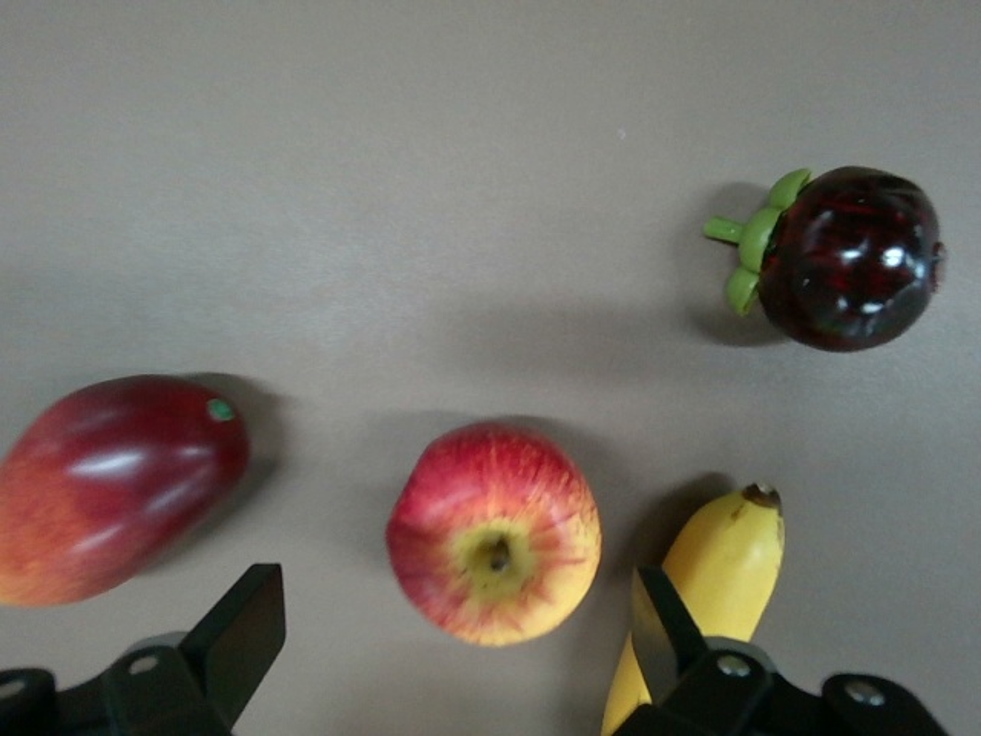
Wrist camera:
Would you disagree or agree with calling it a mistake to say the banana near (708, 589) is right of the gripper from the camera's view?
disagree
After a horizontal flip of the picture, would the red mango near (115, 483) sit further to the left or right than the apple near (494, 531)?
right
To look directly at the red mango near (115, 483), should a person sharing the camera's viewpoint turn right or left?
left
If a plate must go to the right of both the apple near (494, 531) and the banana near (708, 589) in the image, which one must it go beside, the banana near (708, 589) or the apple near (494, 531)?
the banana
